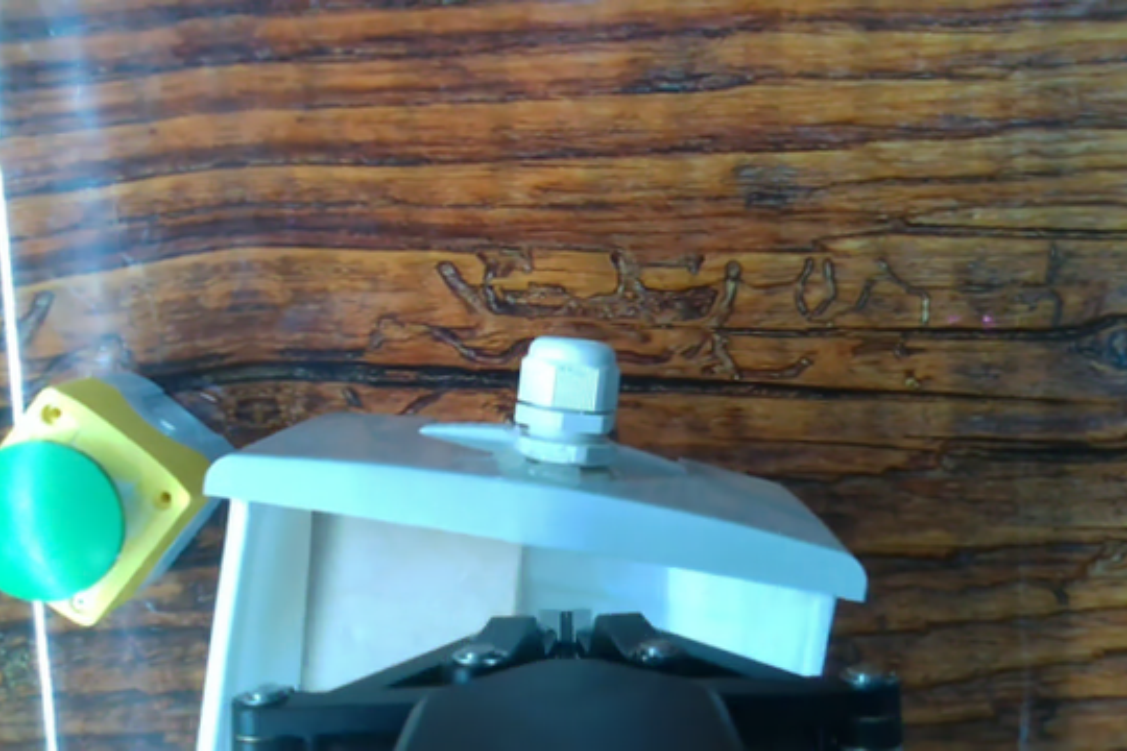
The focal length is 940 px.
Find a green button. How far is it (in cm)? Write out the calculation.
Location: (38, 507)
Endpoints: (41, 443), (41, 599)
Apparent size = 599 - 443 = 156 px
True size ~ 5.7 cm
Distance = focal length * true size / apparent size = 940 * 5.7 / 156 = 34.3 cm
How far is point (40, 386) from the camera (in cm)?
42.6
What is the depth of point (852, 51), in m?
0.406
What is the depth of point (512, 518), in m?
0.234
